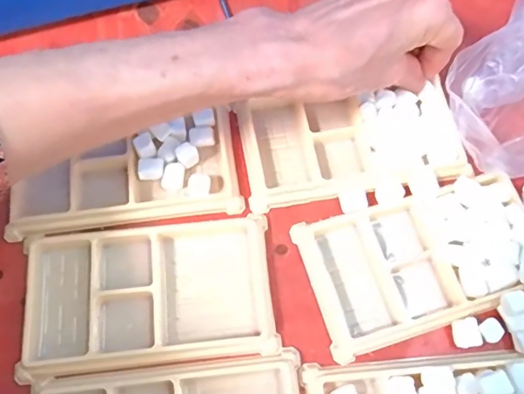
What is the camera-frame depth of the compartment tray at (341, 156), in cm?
31.9
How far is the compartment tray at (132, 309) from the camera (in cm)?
27.8
